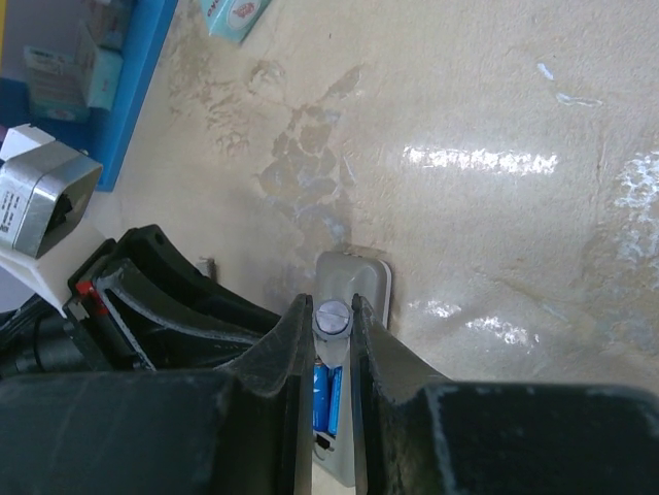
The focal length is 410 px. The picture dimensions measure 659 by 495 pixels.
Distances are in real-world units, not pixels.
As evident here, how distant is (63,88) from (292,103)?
0.47 m

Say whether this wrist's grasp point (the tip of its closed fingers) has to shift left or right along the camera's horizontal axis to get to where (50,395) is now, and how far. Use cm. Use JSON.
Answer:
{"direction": "left", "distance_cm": 2.2}

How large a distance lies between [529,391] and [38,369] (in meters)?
0.26

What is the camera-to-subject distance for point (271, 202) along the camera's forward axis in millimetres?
300

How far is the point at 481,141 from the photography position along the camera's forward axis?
0.19m

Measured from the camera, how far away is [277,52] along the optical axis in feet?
0.95

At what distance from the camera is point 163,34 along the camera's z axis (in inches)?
16.62

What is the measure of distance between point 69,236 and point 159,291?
0.168 ft

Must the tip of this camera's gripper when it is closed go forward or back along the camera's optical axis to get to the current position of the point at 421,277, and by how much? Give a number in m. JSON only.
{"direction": "forward", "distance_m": 0.061}

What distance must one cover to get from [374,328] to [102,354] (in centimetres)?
16.1

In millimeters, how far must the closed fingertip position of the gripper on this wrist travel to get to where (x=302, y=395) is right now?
72

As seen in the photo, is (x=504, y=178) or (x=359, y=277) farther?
(x=359, y=277)

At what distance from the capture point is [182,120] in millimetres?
400

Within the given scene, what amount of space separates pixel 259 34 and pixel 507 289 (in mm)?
259

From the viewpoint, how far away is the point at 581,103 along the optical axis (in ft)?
0.51

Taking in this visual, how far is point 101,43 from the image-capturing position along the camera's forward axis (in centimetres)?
46.5

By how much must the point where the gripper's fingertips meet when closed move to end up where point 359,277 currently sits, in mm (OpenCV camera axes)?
(13, -5, 67)

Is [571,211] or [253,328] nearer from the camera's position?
[571,211]

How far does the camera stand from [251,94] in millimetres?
314

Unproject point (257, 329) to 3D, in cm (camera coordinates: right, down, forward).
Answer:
(-4.9, 4.7, 25.1)

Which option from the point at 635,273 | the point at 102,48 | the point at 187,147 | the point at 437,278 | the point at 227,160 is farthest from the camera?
the point at 102,48

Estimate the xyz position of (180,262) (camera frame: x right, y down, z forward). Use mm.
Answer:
(-95, 5, 245)

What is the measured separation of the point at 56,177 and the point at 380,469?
0.17 meters

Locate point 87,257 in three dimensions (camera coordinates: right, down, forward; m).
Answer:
(-0.133, 0.002, 0.213)

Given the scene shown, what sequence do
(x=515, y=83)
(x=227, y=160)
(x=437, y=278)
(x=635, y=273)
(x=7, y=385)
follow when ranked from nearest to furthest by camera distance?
(x=7, y=385), (x=635, y=273), (x=515, y=83), (x=437, y=278), (x=227, y=160)

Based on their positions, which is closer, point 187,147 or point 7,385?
point 7,385

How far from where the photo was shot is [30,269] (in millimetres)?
176
